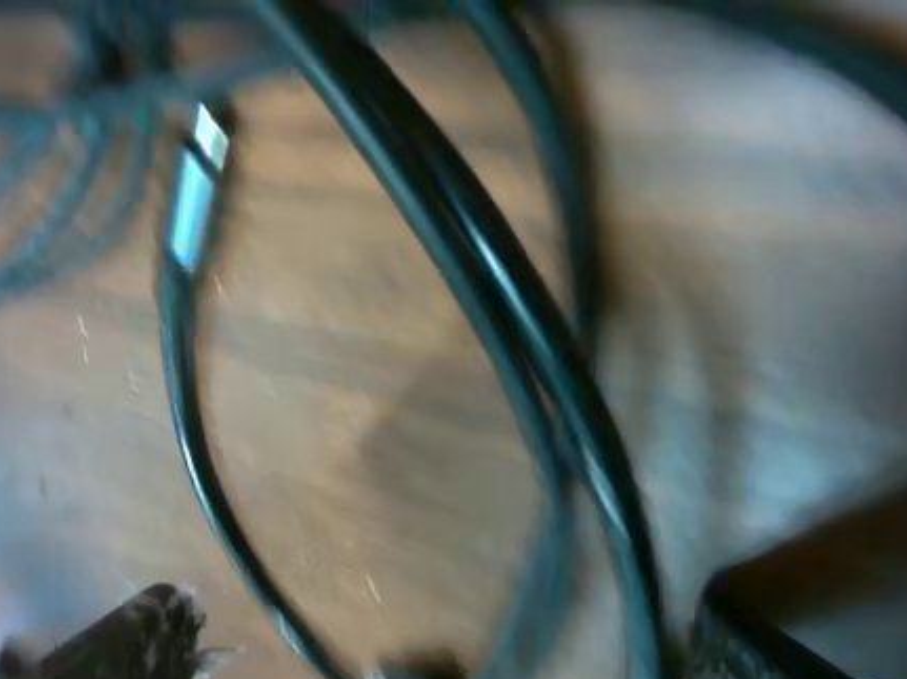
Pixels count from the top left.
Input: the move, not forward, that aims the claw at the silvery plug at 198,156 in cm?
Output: 4 cm to the left and 6 cm up
